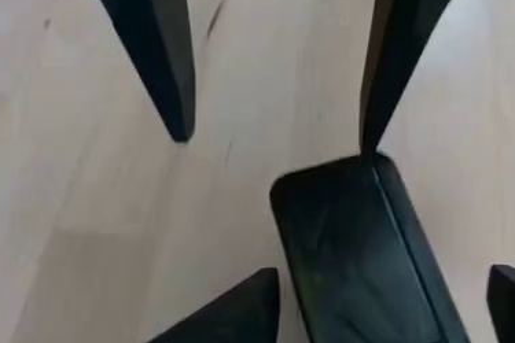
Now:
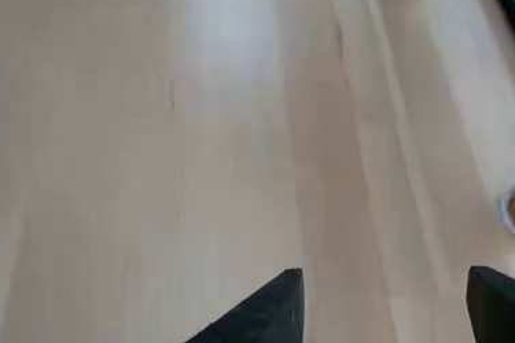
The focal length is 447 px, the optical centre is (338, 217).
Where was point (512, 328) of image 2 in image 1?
on the gripper
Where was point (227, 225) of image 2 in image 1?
out of view
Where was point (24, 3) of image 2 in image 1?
[356, 22]
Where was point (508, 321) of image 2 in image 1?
on the gripper
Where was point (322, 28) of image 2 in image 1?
out of view
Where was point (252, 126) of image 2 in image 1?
out of view
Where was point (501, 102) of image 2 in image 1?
out of view
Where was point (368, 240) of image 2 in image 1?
out of view
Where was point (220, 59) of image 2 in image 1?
out of view
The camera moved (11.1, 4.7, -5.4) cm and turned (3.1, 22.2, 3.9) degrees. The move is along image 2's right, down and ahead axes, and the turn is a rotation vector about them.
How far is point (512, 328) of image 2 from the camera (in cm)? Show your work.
Same point in image 1: it moves with the camera, so can't triangulate
Depth by eye ≈ 8.2 cm
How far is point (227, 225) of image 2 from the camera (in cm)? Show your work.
Same point in image 1: out of view, so can't triangulate
Depth by eye ≈ 24.9 cm
